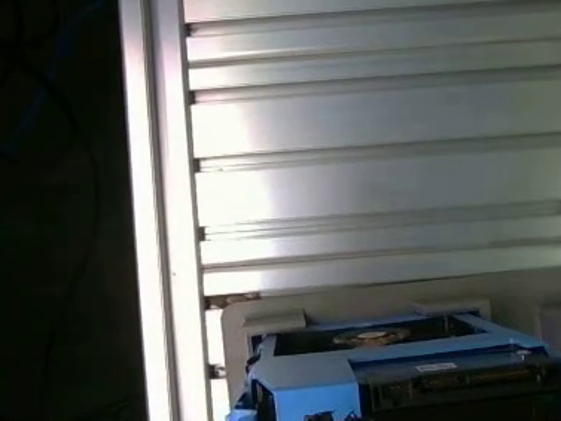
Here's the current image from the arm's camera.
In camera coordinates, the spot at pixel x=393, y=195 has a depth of 33.9 cm.
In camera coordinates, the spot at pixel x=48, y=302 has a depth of 115.3 cm.
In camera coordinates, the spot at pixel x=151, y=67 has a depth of 34.6 cm.
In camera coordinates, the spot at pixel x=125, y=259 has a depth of 115.7 cm.
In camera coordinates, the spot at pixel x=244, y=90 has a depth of 34.4 cm.
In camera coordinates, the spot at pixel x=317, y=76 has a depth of 34.3 cm.
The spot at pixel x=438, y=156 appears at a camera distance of 33.9 cm.
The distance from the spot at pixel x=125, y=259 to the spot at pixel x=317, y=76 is 89.3 cm.
